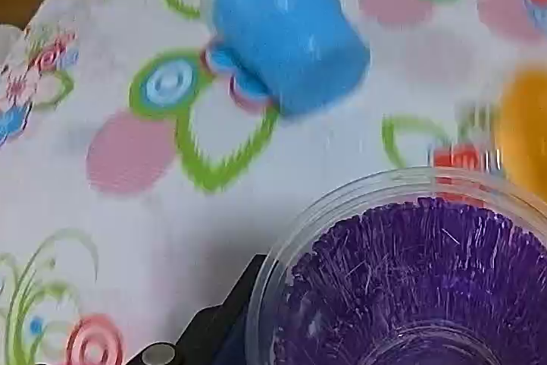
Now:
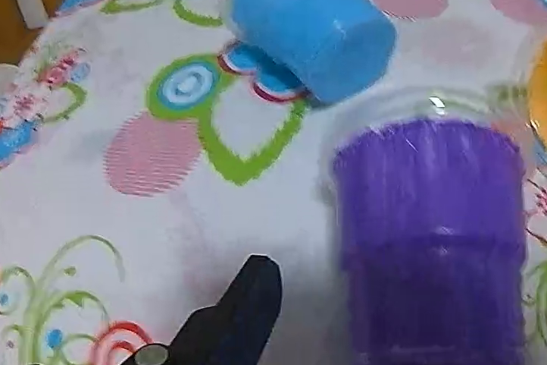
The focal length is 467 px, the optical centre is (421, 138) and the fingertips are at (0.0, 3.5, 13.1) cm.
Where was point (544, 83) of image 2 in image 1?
[511, 116]
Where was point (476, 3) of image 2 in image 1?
[462, 12]
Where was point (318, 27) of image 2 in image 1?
[292, 46]
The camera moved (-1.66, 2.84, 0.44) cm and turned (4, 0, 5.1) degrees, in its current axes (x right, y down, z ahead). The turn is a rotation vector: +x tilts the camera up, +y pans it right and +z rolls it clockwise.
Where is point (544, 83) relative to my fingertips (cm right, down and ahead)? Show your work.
In image 1: (511, 116)
Lens distortion: small
With the camera's turn undone = (511, 116) rotated by (-4, 0, -5.1) degrees = (510, 141)
Parallax in y = 141 − 83 = 58 px
Pixels from centre = 141 − 138 = 3 px
Depth = (focal length × move down − pixels from centre × move ahead) ÷ parallax = (467 × 2.84 − 3 × 0.44) ÷ 58 = (1326.28 − 1.32) ÷ 58 = 1324.96 ÷ 58 = 22.8 cm
Right of the camera ≈ 6.2 cm
Down from the camera ≈ -2.7 cm
Offset = (right, down, depth) − fingertips = (6.2, -2.7, 22.8) − (0.0, 3.5, 13.1) = (6.2, -6.2, 9.7) cm
Between the fingers? no
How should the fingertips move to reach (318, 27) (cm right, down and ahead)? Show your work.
In image 1: (292, 46)
Lens distortion: small
With the camera's turn undone = (292, 46) rotated by (-4, 0, -5.1) degrees = (287, 91)
Parallax in y = 91 − 27 = 64 px
Pixels from centre = 91 − 138 = -47 px
Depth = (focal length × move down − pixels from centre × move ahead) ÷ parallax = (467 × 2.84 − (-47) × 0.44) ÷ 64 = (1326.28 − (-20.68)) ÷ 64 = 1346.96 ÷ 64 = 21.0 cm
Right of the camera ≈ -4.8 cm
Down from the camera ≈ -5.2 cm
Offset = (right, down, depth) − fingertips = (-4.8, -5.2, 21.0) − (0.0, 3.5, 13.1) = (-4.8, -8.7, 7.9) cm
Between the fingers? no
